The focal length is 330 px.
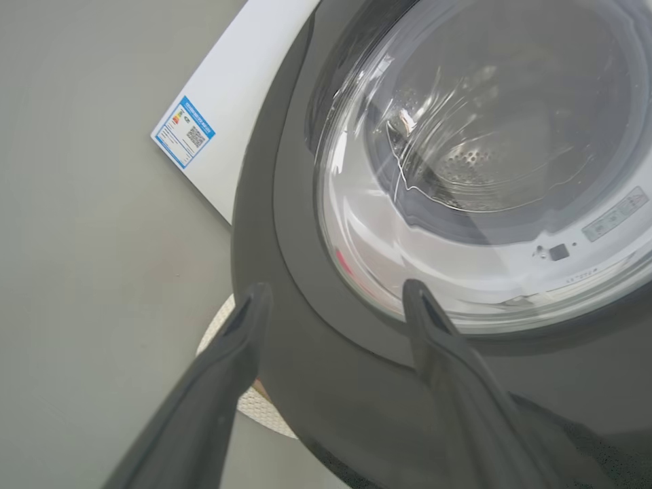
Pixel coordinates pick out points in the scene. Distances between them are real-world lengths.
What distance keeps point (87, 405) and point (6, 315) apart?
0.475 feet

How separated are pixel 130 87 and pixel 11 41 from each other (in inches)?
6.92

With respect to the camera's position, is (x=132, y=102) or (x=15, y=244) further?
(x=132, y=102)

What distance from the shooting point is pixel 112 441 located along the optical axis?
407 mm

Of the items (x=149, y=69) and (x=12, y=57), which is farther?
(x=149, y=69)

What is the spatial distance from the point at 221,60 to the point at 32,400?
0.495 metres

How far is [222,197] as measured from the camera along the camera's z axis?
628 mm

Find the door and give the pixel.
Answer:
(649, 379)

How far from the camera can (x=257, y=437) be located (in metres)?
0.550

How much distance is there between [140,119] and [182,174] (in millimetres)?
122

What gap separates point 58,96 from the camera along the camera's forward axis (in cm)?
53.4

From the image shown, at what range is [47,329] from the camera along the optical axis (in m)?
0.407

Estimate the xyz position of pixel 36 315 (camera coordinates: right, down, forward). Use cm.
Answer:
(-35.9, 8.8, 40.5)

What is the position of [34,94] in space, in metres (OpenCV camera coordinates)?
(-0.445, -0.230, 0.509)

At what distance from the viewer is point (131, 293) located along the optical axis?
0.499 m

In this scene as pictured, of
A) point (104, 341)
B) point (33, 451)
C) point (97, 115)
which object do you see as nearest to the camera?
point (33, 451)

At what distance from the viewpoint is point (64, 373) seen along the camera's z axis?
400 mm

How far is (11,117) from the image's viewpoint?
1.550 ft
